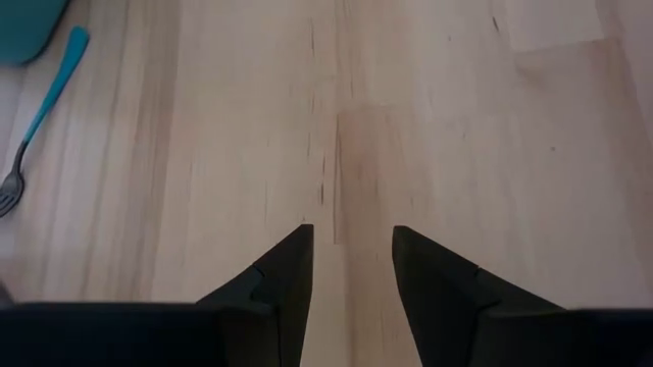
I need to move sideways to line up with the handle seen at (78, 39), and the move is 20 centimetres left.
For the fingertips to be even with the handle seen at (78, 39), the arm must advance 18 centimetres.
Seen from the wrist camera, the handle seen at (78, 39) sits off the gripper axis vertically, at 8 centimetres up.
